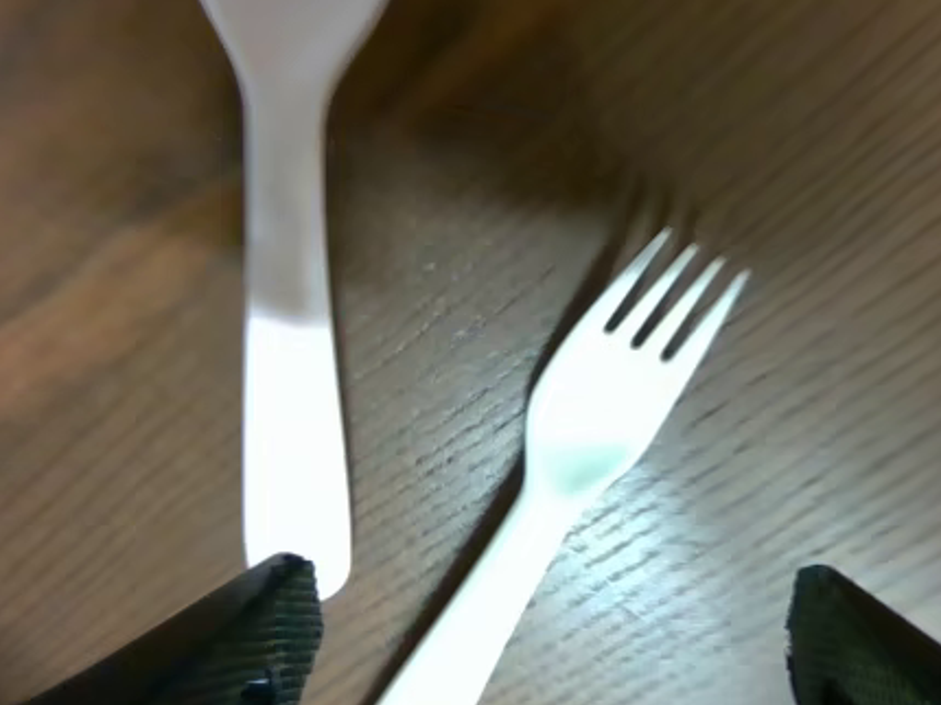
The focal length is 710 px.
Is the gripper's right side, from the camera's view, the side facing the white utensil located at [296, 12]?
no
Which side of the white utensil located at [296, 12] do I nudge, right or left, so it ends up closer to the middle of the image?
left
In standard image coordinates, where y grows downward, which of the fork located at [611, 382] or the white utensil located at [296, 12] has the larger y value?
the fork
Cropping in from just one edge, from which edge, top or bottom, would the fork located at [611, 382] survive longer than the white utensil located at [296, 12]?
top
